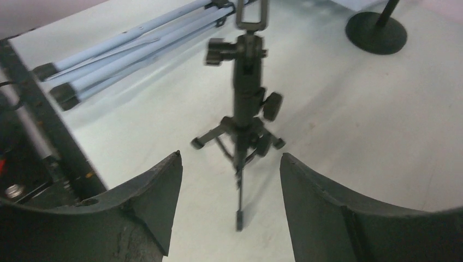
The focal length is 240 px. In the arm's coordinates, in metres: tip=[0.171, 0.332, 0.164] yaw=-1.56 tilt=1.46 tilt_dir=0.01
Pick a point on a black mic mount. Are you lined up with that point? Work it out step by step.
Black mic mount: at (246, 131)
Spot straight below the gripper: (234, 214)
Gap right in the image: about 0.012 m
Gap up in the image: about 0.044 m
Image right, in the arm's axes = (cos(yaw), sin(yaw)) = (cos(-1.56), sin(-1.56)) = (0.011, -1.000)
Image up, in the arm's axes = (-sin(yaw), cos(yaw)) = (1.000, 0.011)
Move = gap right * image right + gap up * image up = 0.012 * (0.011, -1.000) + 0.044 * (1.000, 0.011) = (0.044, -0.012) m
Goal = tip + move = (0.171, 0.332) + (0.044, -0.012) = (0.215, 0.320) m
Distance to move = sqrt(0.044^2 + (-0.012)^2) = 0.046 m
Lined up (within 0.02 m)? 0.046 >= 0.02, so no
